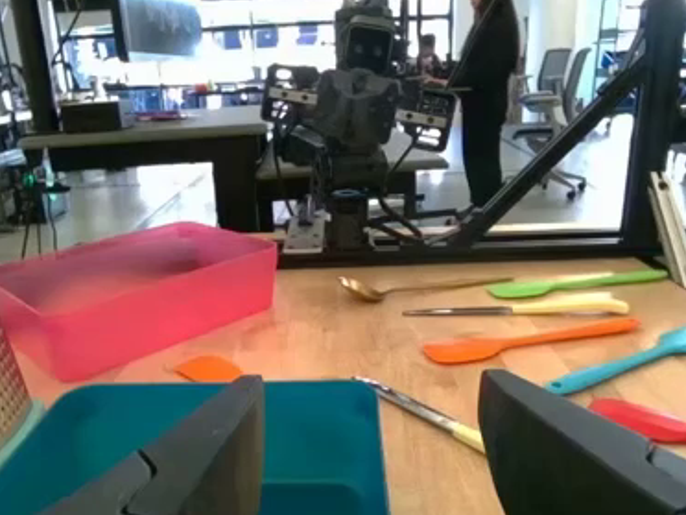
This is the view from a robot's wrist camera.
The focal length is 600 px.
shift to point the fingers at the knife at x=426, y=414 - Right: 73 millimeters / down: 179 millimeters.
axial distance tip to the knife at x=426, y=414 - 281 millimeters.
